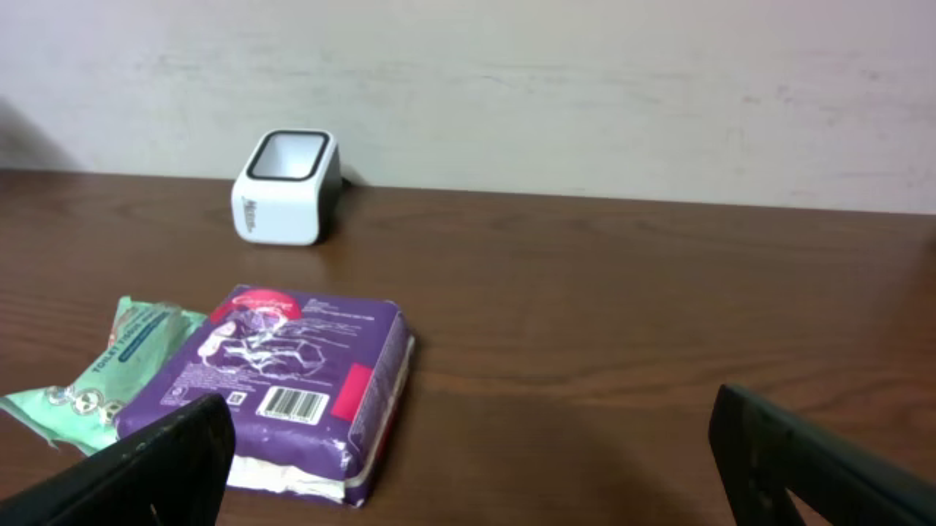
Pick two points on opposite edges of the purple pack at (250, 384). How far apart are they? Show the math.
True span ~ 12.7 cm
Edges: (160, 371), (394, 407)
Apparent span = sqrt((394 - 160)**2 + (407 - 371)**2) = 237 px
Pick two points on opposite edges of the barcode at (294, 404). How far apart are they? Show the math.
True span ~ 3.1 cm
Edges: (263, 399), (323, 410)
Apparent span = sqrt((323 - 263)**2 + (410 - 399)**2) = 61 px
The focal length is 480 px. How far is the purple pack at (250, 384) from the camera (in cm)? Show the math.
Depth = focal length * true span / apparent span = 480 * 12.7 / 237 = 25.7 cm
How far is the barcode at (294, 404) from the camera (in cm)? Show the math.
Depth = focal length * true span / apparent span = 480 * 3.1 / 61 = 24.4 cm
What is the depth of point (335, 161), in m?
0.509
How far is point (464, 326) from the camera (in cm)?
37.6
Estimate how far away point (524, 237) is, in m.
0.497
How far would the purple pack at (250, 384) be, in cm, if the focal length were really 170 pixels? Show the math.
Depth = focal length * true span / apparent span = 170 * 12.7 / 237 = 9.1 cm
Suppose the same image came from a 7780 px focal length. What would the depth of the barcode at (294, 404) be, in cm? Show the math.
Depth = focal length * true span / apparent span = 7780 * 3.1 / 61 = 395.4 cm
